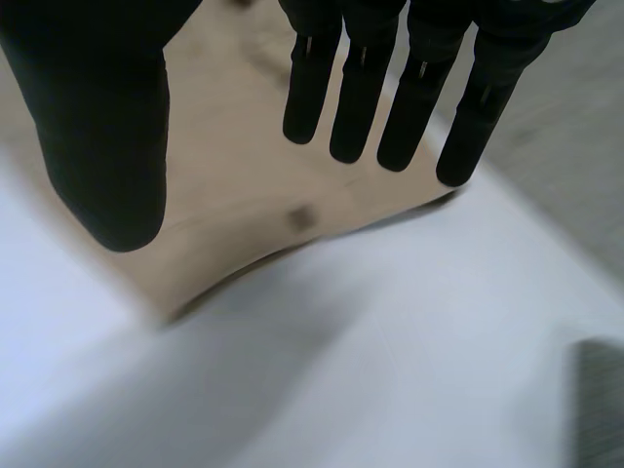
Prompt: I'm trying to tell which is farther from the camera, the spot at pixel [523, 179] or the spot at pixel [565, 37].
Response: spot at pixel [523, 179]

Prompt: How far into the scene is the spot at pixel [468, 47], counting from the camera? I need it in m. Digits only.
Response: 0.591

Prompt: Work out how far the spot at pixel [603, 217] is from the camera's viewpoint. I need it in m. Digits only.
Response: 0.549

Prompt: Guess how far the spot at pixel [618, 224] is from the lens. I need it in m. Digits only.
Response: 0.540

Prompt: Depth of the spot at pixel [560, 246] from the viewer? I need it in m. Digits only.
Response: 0.565

